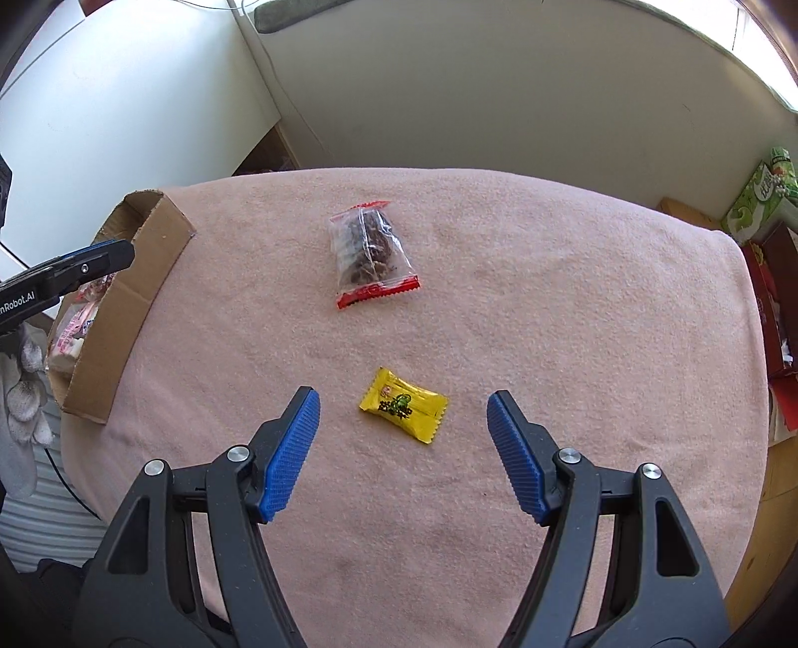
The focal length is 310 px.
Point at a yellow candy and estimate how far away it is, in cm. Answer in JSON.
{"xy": [408, 405], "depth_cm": 16.4}
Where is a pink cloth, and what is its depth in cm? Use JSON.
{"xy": [616, 318], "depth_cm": 16.5}
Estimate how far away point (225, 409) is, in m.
0.188
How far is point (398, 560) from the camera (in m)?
0.129
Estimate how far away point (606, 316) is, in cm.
16.7
